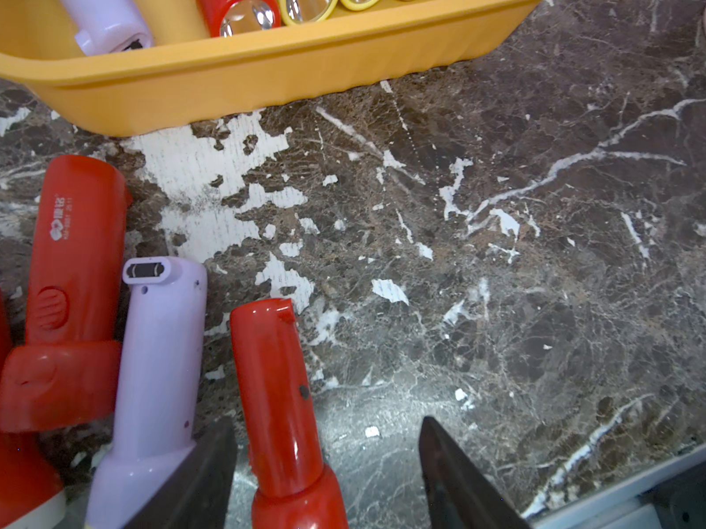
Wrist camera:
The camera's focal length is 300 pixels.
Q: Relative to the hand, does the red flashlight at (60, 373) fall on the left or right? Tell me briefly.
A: Hmm, left.
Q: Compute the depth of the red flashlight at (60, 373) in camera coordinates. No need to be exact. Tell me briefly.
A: Roughly 13 centimeters.
